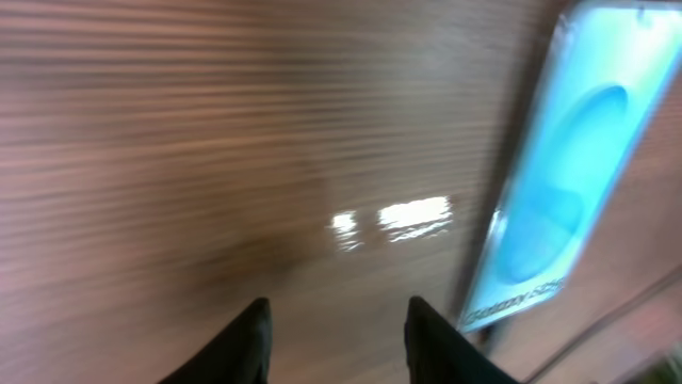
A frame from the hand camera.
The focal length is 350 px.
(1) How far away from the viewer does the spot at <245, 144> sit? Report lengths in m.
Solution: ~0.084 meters
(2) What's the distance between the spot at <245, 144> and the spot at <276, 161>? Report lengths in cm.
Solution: ~0.9 centimeters
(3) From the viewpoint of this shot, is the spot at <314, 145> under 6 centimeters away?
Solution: nope
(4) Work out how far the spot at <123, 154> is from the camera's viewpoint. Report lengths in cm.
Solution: ~7.4 centimeters
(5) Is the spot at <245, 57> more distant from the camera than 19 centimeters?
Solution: nope
